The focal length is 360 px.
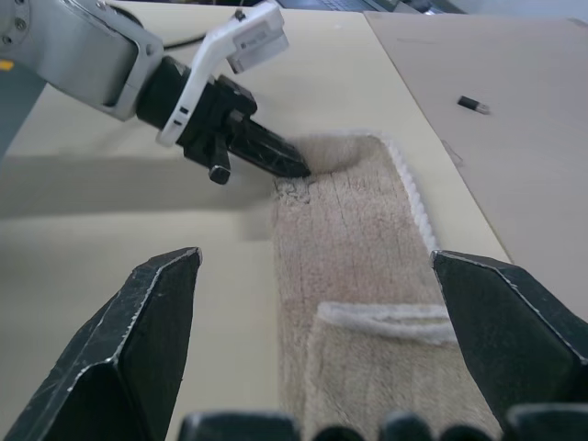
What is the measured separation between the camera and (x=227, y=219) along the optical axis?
0.273 metres

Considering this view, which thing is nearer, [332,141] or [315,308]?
[315,308]

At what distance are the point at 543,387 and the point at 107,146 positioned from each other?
33.9 centimetres

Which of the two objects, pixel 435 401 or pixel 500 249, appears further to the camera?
pixel 500 249

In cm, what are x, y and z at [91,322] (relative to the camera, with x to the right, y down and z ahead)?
(-3.5, 1.8, 6.3)

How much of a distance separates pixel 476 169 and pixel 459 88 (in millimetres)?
159

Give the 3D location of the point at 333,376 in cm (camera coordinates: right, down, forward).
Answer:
(2.4, 8.5, 19.6)

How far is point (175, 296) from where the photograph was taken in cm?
7.9

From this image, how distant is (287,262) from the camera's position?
0.809ft

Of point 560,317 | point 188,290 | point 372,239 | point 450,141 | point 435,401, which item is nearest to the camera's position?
point 560,317

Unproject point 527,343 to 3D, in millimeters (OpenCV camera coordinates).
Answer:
(44, 22, 65)

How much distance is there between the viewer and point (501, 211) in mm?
306

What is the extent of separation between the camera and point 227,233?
264 mm

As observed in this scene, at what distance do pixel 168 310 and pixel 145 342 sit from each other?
1.1 centimetres

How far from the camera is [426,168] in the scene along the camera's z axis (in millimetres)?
330

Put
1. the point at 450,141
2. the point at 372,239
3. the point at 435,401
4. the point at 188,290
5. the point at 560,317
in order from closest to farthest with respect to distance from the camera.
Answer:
the point at 560,317, the point at 188,290, the point at 435,401, the point at 372,239, the point at 450,141

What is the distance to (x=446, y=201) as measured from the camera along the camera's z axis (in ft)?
0.996

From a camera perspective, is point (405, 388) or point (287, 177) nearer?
point (405, 388)

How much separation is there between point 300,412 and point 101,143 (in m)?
0.274

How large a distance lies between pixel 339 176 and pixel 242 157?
8.4cm

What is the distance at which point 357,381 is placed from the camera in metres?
0.194

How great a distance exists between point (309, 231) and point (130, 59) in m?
0.162

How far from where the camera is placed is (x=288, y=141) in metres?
0.307
